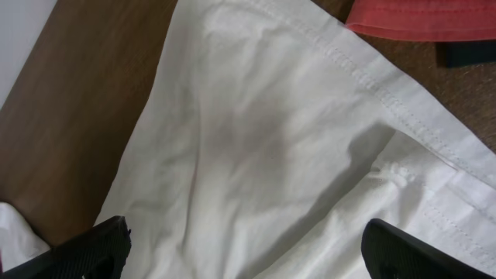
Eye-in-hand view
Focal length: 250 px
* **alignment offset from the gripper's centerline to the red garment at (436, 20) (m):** right by 0.100 and up by 0.073
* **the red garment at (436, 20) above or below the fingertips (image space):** above
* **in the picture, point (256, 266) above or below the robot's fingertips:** below
